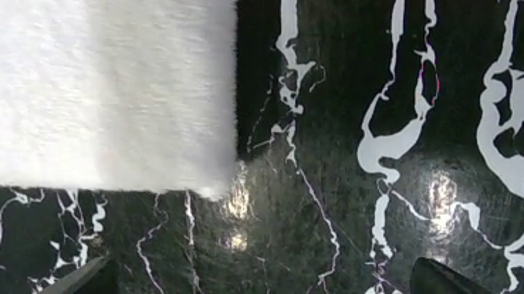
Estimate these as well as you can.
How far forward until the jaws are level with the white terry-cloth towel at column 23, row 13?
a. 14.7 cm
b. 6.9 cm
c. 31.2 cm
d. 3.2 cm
b.

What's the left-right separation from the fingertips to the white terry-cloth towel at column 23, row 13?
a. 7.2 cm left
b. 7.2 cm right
a.

